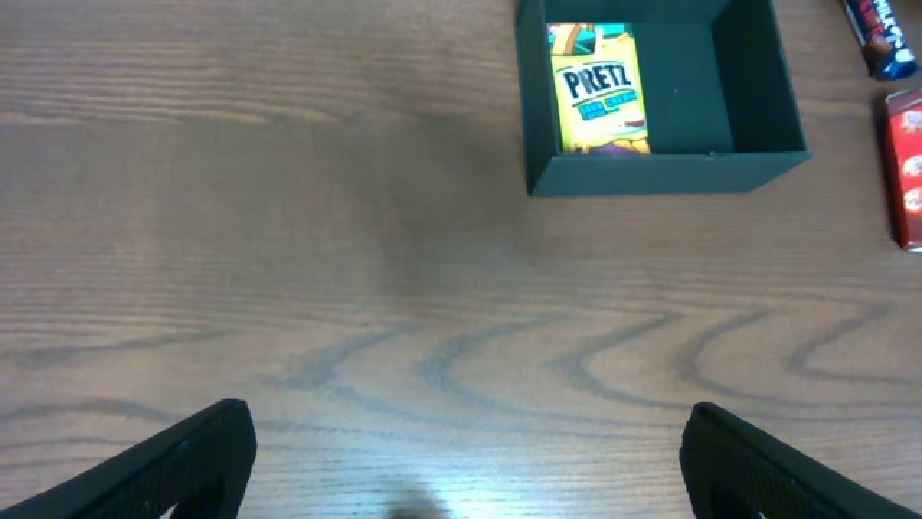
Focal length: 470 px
Figure out the three-component gripper-frame offset to the yellow packet.
11.4 centimeters to the right, then 5.8 centimeters up, then 37.4 centimeters forward
